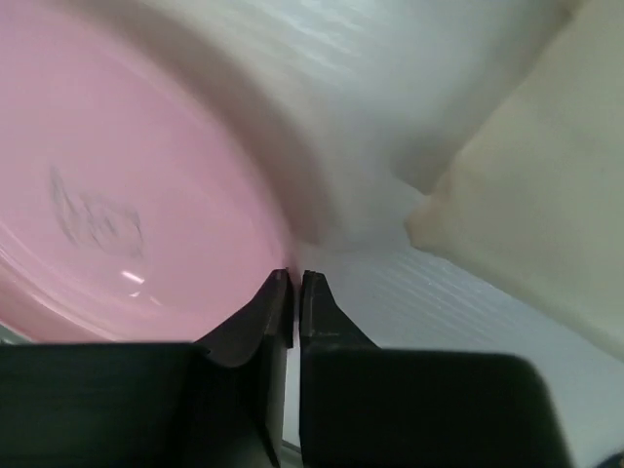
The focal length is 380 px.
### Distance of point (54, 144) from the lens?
Roughly 5.6 inches from the viewpoint.

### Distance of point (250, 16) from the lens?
Roughly 4.4 inches from the viewpoint.

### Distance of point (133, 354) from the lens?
Roughly 1.4 inches from the viewpoint.

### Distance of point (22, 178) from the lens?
Roughly 6.1 inches from the viewpoint.

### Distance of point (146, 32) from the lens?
Roughly 4.7 inches from the viewpoint.

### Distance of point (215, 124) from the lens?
Roughly 5.2 inches from the viewpoint.

